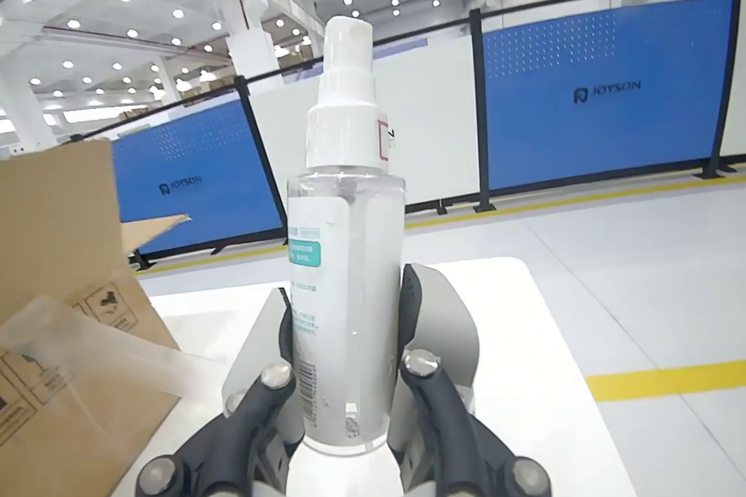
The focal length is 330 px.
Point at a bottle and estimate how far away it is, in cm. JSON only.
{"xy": [345, 207], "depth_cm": 9.3}
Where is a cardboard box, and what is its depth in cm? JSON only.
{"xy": [32, 445], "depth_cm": 23.6}
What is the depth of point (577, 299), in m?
1.322
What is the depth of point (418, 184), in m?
2.383
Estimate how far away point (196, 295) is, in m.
0.619
